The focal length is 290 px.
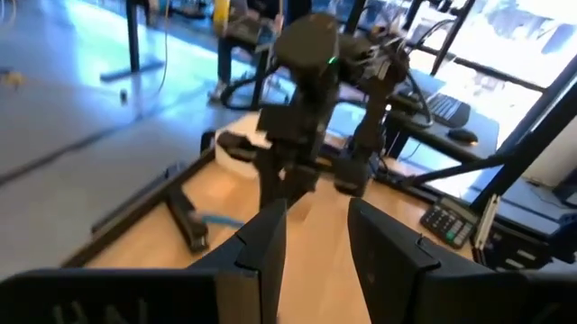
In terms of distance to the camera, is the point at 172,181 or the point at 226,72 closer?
the point at 172,181

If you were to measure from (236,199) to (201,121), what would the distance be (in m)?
2.010

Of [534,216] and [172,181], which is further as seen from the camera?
[534,216]

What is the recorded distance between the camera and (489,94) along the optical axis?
323.6 cm

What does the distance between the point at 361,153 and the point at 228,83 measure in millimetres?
2521

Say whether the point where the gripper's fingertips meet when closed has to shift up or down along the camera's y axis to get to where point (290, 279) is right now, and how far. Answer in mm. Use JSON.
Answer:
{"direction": "down", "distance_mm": 201}

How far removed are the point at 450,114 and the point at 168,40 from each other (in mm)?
3789

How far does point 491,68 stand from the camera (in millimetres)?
3096

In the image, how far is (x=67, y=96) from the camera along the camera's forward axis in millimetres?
2338

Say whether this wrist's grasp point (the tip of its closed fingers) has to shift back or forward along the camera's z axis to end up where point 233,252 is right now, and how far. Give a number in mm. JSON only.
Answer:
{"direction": "back", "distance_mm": 43}

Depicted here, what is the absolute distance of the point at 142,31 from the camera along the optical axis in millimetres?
3837

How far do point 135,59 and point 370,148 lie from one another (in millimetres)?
3008

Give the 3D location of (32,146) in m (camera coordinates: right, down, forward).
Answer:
(-1.641, -0.119, 1.827)

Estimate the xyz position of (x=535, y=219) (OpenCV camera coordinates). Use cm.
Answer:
(229.2, 50.7, 270.3)

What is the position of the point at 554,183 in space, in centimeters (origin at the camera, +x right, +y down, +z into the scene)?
(288.3, 19.9, 316.8)

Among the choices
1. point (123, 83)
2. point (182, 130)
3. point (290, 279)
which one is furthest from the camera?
point (123, 83)

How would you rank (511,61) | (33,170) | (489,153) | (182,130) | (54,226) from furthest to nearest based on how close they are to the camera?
(511,61)
(182,130)
(33,170)
(54,226)
(489,153)

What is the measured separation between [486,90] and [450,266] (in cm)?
392.0

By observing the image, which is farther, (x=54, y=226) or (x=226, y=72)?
(x=226, y=72)

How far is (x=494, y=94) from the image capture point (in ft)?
10.564

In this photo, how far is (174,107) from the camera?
8.608 feet

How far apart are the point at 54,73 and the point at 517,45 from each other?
443.9cm

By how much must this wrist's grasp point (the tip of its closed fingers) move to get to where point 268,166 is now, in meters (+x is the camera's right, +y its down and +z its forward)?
(-0.037, -0.018, 0.236)

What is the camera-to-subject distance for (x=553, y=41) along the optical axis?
283.2 cm

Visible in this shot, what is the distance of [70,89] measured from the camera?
243.3cm

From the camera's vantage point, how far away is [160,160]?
2.018 metres

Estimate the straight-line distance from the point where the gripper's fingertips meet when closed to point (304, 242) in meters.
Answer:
0.551
